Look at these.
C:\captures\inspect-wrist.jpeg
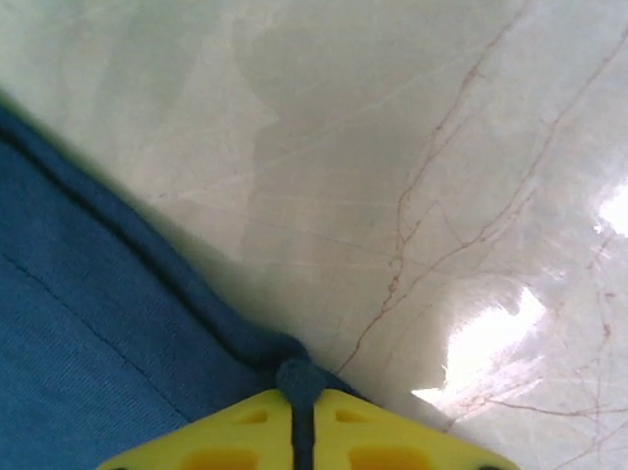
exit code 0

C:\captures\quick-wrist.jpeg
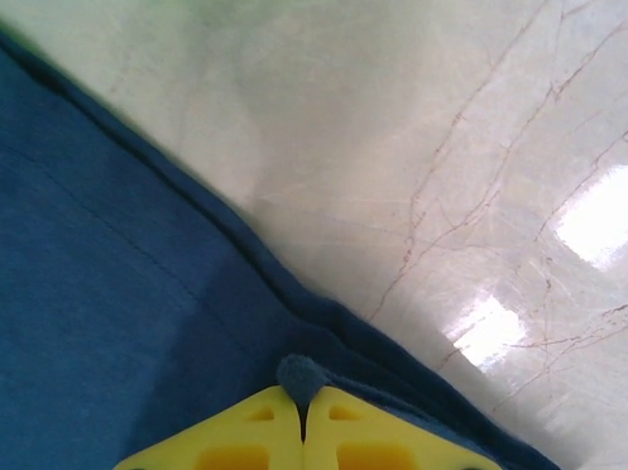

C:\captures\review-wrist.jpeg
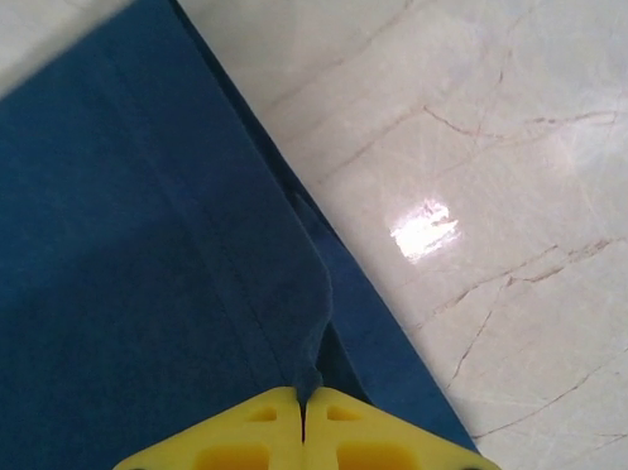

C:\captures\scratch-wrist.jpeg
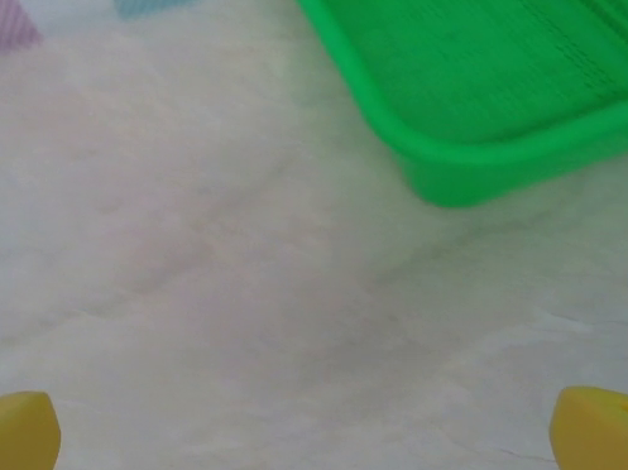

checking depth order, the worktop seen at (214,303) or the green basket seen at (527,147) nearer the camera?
The green basket
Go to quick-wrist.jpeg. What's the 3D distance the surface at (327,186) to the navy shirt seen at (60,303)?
8.3 centimeters
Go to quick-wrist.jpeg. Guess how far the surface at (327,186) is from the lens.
12.1 centimeters
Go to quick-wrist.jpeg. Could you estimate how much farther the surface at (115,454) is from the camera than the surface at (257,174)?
3.5 centimeters
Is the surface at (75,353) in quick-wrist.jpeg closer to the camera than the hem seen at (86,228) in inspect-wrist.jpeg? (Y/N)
N
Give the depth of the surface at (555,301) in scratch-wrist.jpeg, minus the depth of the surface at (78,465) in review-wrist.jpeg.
13.0 centimeters
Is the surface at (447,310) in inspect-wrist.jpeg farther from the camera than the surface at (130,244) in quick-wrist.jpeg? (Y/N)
N
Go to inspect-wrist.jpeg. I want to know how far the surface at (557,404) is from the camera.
9.1 centimeters
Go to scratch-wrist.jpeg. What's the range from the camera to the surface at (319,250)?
33.9 centimeters
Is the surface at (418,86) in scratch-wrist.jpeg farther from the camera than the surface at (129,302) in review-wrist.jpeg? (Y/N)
Y
